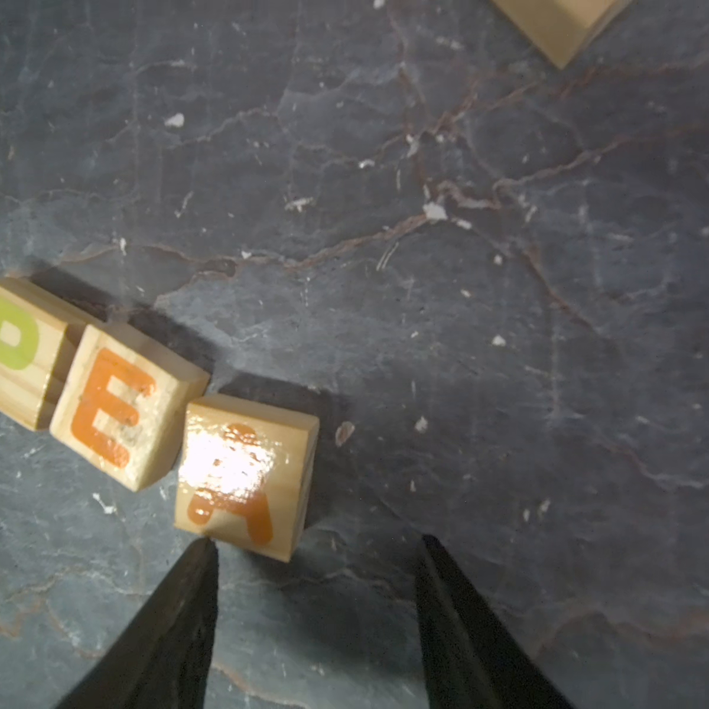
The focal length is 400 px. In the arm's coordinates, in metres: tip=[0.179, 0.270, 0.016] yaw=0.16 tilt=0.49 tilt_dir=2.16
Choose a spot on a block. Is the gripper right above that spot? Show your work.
Block: at (244, 477)
Going straight down, the gripper lands at: (327, 550)
Gap right in the picture ≈ -0.017 m
Gap up in the picture ≈ 0.022 m
Picture right, in the arm's axes = (cos(yaw), sin(yaw)) = (cos(0.16), sin(0.16)) = (0.987, 0.159)
Picture up, in the arm's axes = (-sin(yaw), cos(yaw)) = (-0.159, 0.987)
Move = gap right × picture right + gap up × picture up = -0.017 × (0.987, 0.159) + 0.022 × (-0.159, 0.987) = (-0.020, 0.019) m
New position = tip + move = (0.179, 0.270) + (-0.020, 0.019) = (0.159, 0.289) m
Distance to move = √((-0.020)² + 0.019²) = 0.028 m
Lined up (within 0.02 m)? 0.028 ≥ 0.02, so no
